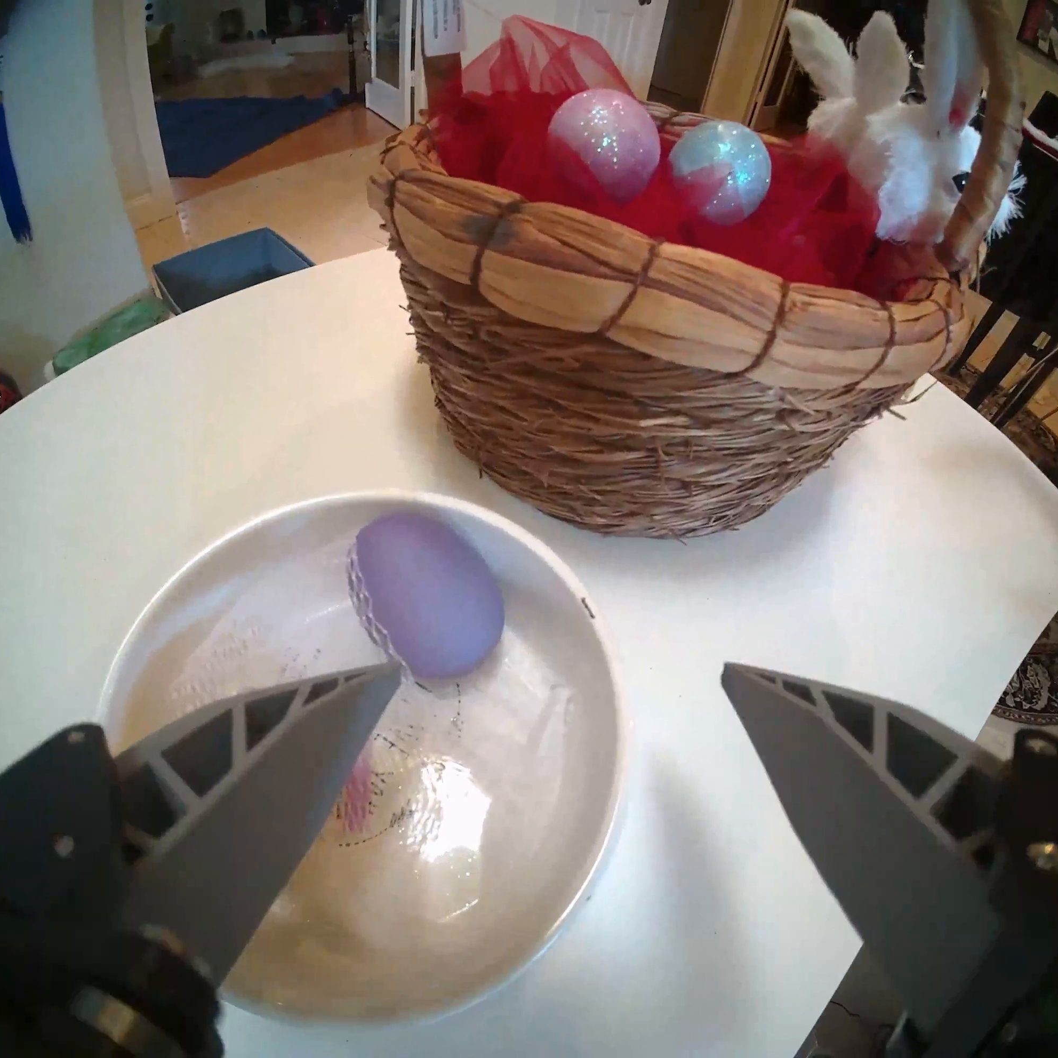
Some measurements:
Q: After turning the image a quarter turn counterclockwise, would the glittery pink egg at pixel (604, 143) sit above or below the purple egg at pixel (432, 596)?
A: Above.
Q: Suppose a bug flipped the camera feed horizontally. Would the purple egg at pixel (432, 596) then show up to the right or left of the glittery blue egg at pixel (721, 170)?
A: Right.
